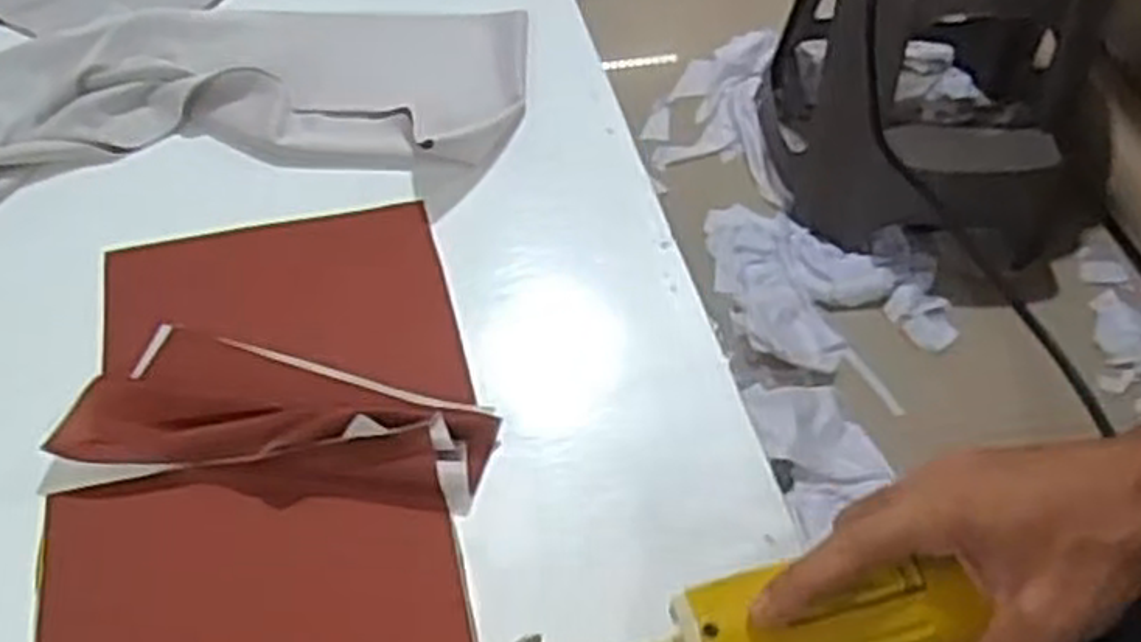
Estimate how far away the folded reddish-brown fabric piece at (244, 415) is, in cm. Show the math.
Opposite edges: (69, 406), (501, 423)
Real size ≈ 24.6 cm
Size in pixels = √((501 - 69)² + (423 - 406)²) = 432 px
Focal length ≈ 1120 px
Depth = focal length · real size / size in pixels = 1120 · 24.6 / 432 = 63.8 cm
